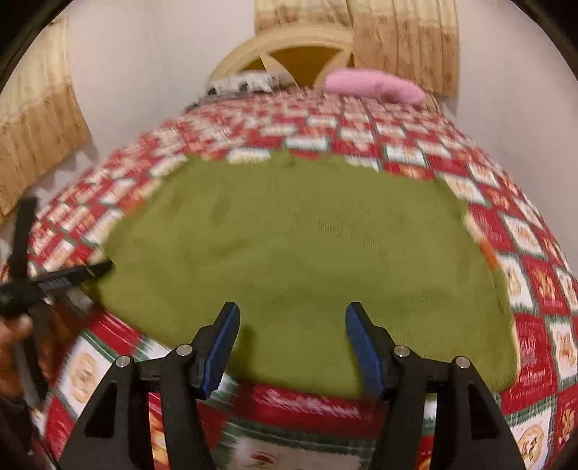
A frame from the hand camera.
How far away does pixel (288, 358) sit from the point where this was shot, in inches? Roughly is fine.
5 inches

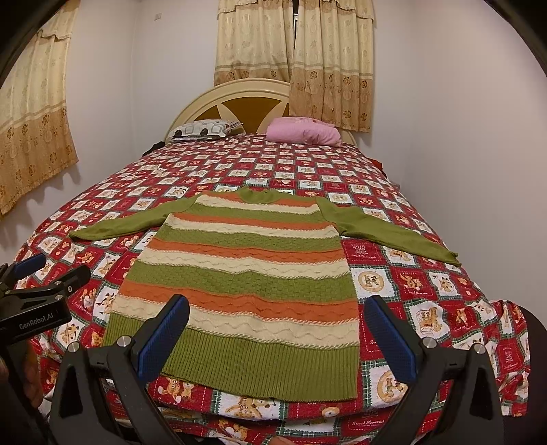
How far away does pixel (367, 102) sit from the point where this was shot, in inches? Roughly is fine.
60 inches

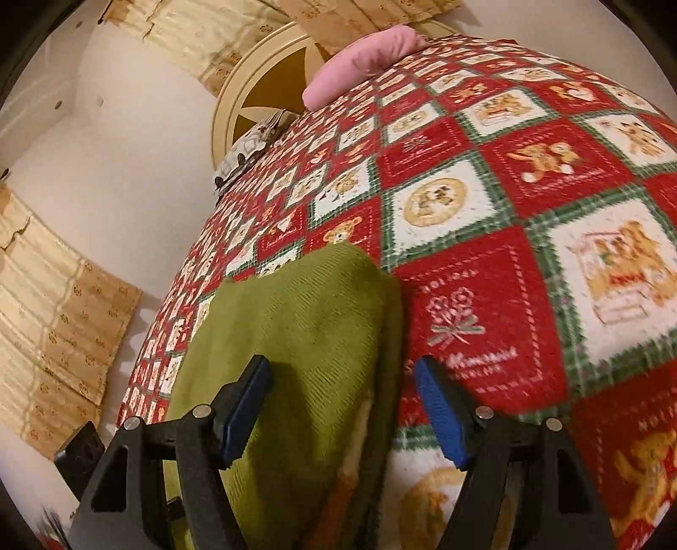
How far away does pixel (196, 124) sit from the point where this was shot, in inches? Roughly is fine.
54 inches

